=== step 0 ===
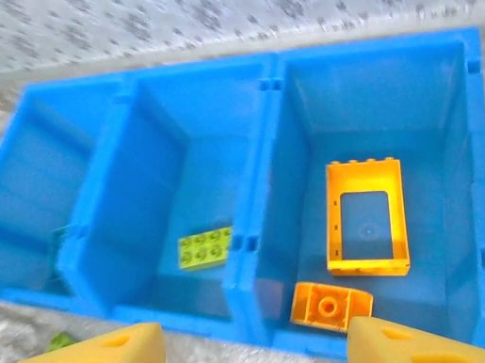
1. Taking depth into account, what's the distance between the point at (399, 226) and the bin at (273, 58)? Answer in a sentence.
The vector from the point at (399, 226) to the bin at (273, 58) has a length of 18.1 cm.
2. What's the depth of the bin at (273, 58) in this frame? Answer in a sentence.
The camera sees the bin at (273, 58) at a depth of 31.4 cm.
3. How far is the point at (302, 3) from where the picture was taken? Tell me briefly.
The point at (302, 3) sits 45.7 cm from the camera.
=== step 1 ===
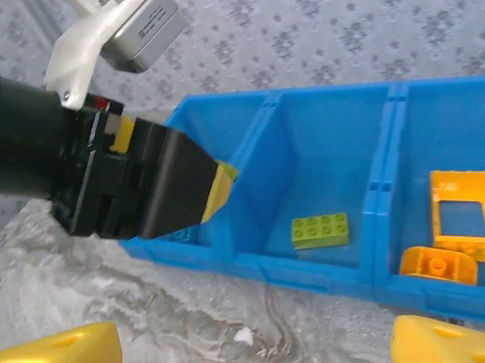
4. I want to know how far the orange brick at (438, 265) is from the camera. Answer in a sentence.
The orange brick at (438, 265) lies at roughly 32.6 cm from the camera.
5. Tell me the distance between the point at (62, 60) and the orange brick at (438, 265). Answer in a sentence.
Measured in 3D, the distance from the point at (62, 60) to the orange brick at (438, 265) is 33.3 cm.
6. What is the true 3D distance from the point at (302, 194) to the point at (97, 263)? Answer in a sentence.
Measured point to point, the point at (302, 194) and the point at (97, 263) are 30.4 cm apart.
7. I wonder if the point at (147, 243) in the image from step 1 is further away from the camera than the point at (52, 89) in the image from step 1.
Yes.
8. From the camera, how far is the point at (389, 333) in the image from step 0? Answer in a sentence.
In camera coordinates, the point at (389, 333) in the image from step 0 has a depth of 7.8 cm.
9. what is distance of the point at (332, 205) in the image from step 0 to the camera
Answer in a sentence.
The point at (332, 205) in the image from step 0 lies at roughly 34.7 cm from the camera.
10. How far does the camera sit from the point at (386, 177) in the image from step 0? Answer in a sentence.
Relative to the camera, the point at (386, 177) in the image from step 0 sits at a depth of 33.6 cm.
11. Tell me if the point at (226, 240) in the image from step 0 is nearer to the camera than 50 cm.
Yes.
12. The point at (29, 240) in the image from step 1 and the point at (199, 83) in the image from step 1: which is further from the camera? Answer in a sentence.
Of the pair the point at (29, 240) in the image from step 1 and the point at (199, 83) in the image from step 1, the one farther out is the point at (199, 83) in the image from step 1.
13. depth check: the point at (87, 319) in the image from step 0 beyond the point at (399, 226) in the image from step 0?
Yes.
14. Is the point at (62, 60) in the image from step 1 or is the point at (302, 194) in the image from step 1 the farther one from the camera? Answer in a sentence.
Comparing how far the point at (62, 60) in the image from step 1 and the point at (302, 194) in the image from step 1 are from the camera, the farther is the point at (302, 194) in the image from step 1.
